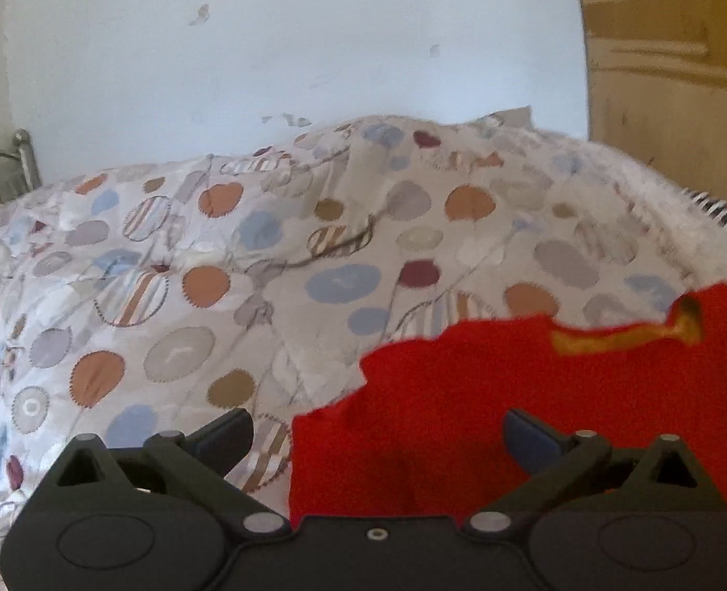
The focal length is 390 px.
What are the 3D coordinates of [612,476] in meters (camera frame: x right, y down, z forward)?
(0.064, 0.046, 0.077)

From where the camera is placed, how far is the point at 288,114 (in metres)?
1.23

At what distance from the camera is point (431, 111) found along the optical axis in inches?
49.14

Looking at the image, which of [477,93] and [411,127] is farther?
[477,93]

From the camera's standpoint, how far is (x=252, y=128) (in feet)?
4.09

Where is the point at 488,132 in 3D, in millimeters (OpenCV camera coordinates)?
(215, -288, 612)

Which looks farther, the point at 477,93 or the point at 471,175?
the point at 477,93

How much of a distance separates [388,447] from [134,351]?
10.30 inches

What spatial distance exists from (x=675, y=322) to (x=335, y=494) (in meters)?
0.31

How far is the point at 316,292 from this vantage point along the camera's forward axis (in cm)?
36.1

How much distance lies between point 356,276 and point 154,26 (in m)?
1.40

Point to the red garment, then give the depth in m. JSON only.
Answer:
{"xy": [503, 390], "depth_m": 0.212}

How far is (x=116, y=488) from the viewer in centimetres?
6.1

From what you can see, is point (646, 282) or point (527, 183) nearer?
point (646, 282)

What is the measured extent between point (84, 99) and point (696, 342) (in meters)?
1.83

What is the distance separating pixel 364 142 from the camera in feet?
1.70

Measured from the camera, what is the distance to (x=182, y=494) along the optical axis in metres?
0.07

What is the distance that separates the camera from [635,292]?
0.31 m
